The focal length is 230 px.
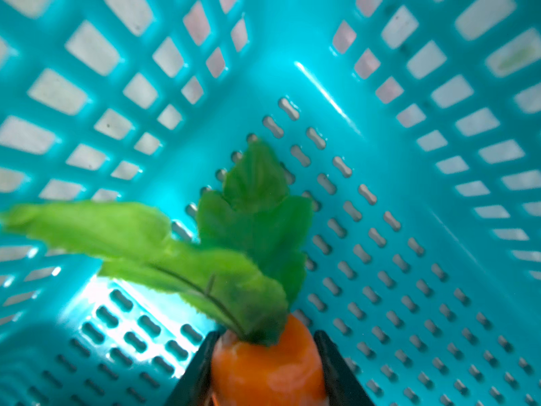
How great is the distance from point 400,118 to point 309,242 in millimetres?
52

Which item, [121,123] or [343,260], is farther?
[343,260]

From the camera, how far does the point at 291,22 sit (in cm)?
7.5

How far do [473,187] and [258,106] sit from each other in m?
0.079

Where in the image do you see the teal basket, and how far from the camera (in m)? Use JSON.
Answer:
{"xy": [390, 176], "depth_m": 0.095}

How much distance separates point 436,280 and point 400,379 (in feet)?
0.148

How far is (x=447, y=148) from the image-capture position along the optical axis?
0.073 metres

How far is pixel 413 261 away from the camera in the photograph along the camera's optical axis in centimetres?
10.0

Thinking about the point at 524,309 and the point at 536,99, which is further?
the point at 524,309

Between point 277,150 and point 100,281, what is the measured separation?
0.088 m

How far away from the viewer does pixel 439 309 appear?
0.333 feet

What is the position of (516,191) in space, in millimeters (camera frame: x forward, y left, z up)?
(69, -71, 3)

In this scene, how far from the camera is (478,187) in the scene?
0.076 metres

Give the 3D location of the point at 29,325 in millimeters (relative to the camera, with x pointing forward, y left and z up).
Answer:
(85, 95, -45)

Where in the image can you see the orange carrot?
(267, 365)

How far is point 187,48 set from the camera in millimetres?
62

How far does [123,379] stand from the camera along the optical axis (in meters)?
0.093

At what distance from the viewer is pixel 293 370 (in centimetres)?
6.3

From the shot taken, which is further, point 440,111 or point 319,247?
point 319,247
